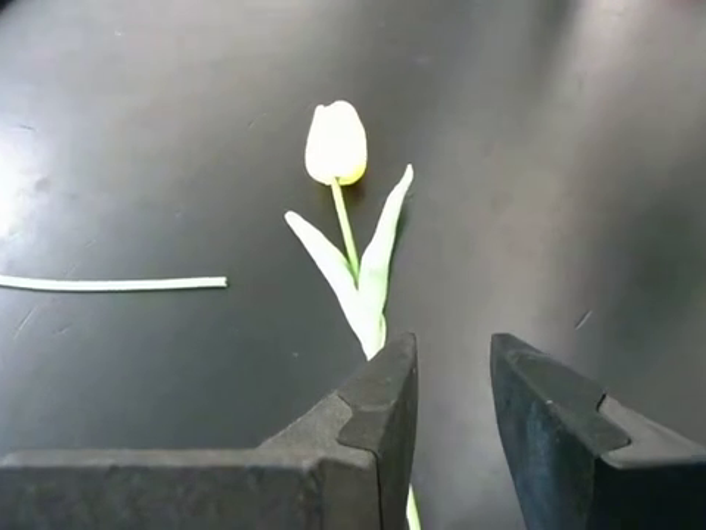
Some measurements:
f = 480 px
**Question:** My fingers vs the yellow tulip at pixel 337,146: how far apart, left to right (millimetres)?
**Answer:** left by 54mm

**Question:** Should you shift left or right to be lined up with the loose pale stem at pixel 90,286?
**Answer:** left

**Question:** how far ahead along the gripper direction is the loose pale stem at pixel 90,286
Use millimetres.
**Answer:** 141mm

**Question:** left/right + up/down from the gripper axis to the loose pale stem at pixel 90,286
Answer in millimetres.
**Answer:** left by 186mm / down by 41mm

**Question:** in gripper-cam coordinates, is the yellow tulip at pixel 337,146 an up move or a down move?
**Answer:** up

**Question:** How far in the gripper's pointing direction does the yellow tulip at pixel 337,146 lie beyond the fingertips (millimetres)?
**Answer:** 180mm

